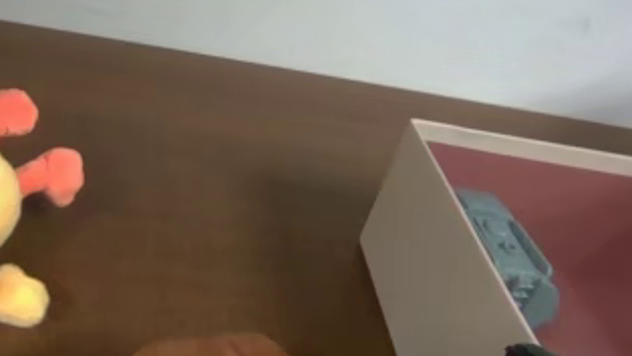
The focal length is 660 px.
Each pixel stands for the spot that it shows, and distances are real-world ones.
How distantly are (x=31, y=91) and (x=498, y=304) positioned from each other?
0.36 meters

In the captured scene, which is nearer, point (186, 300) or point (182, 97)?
point (186, 300)

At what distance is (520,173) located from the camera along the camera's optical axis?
1.363ft

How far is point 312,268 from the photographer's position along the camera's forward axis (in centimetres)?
39.9

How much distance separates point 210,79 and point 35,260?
284mm

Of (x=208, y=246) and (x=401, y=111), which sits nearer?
(x=208, y=246)

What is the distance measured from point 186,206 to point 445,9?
355 mm

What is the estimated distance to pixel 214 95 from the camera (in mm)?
550

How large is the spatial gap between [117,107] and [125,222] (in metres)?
0.14

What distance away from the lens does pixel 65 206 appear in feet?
1.22

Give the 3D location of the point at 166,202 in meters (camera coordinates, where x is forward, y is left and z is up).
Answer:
(0.406, 0.095, -0.016)

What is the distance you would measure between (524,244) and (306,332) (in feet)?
0.39

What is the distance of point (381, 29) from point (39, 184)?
0.40 meters

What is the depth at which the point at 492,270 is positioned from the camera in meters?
0.29

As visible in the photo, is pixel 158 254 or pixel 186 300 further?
pixel 158 254

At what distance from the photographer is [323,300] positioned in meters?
0.38

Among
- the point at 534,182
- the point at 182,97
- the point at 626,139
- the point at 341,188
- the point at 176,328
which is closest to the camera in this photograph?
the point at 176,328

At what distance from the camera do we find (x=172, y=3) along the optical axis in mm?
585

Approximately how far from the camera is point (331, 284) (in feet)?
1.28

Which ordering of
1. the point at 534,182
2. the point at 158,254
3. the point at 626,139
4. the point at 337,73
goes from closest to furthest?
the point at 158,254, the point at 534,182, the point at 337,73, the point at 626,139

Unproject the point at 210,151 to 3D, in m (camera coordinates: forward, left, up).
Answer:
(0.473, 0.078, 0.019)

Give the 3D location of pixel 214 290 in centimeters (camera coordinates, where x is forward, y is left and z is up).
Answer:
(35.5, 5.6, -6.1)

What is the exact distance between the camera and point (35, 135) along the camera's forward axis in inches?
16.66
